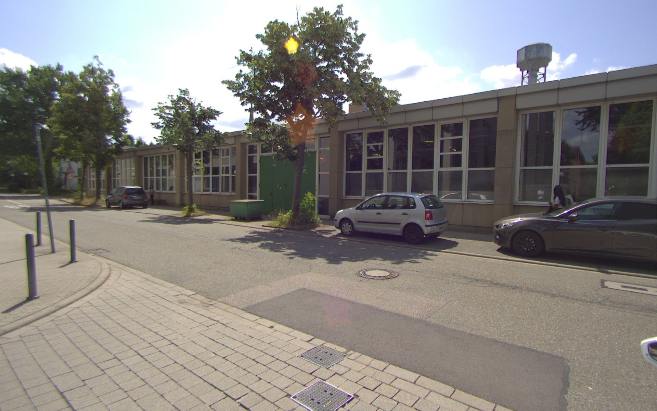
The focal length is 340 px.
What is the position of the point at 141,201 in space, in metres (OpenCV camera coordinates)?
(-13.95, -0.46, 24.81)

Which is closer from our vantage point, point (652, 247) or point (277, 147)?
point (652, 247)

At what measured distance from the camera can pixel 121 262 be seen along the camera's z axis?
22.7ft

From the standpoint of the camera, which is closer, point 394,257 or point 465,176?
point 394,257

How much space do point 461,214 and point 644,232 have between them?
6.28 meters

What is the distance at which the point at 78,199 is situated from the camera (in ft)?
94.2

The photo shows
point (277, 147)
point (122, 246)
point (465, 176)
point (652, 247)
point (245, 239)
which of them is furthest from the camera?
point (277, 147)

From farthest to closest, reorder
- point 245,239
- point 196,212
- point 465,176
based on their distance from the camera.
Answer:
1. point 196,212
2. point 465,176
3. point 245,239

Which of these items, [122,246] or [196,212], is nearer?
[122,246]

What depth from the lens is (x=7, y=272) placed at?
18.7 feet

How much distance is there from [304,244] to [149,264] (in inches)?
153

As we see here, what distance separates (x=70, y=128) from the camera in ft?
86.1

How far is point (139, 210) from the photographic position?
65.5 feet

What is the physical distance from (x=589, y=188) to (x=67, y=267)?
13911mm

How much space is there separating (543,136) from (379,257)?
25.3m

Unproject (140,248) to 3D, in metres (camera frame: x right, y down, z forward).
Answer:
(-4.81, 0.98, 8.49)

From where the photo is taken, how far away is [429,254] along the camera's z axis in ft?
27.1

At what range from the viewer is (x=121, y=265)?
6.70 metres

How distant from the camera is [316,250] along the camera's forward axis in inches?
331

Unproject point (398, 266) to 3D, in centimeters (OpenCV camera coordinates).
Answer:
(136, 113, 680)

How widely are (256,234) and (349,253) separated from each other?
439cm

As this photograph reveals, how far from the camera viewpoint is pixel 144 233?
35.3ft

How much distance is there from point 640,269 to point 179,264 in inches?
375
